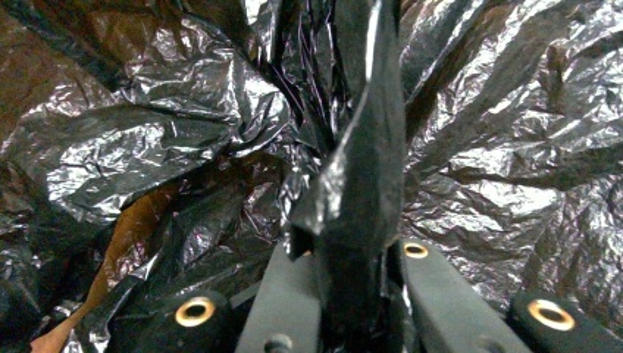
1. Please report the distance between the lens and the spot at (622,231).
I'd estimate 162 mm.
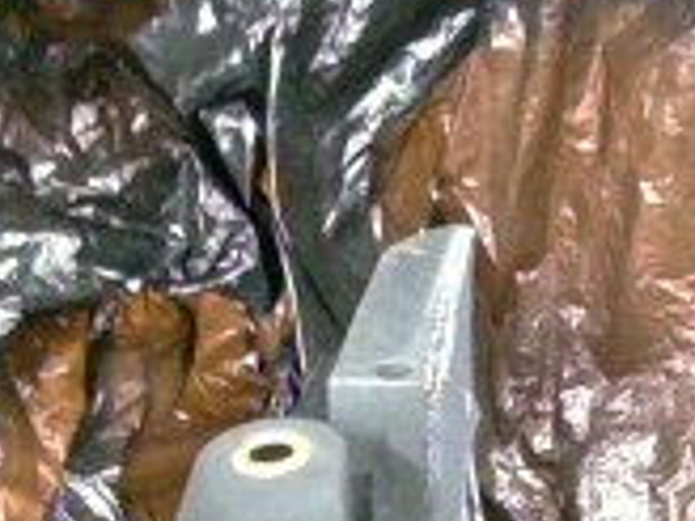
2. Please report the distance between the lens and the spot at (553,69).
I'd estimate 185 mm.
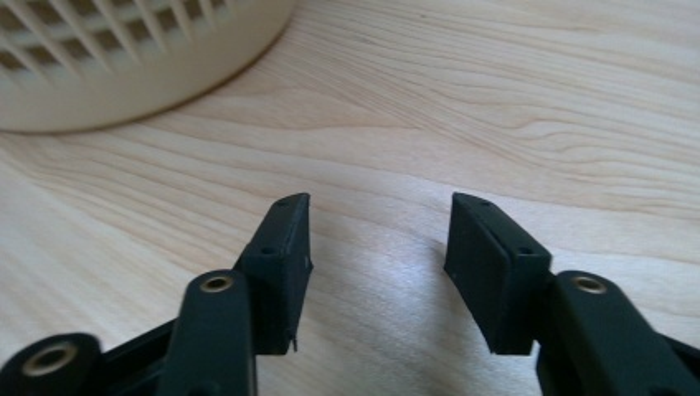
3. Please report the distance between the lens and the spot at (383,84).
I'd estimate 153 mm.
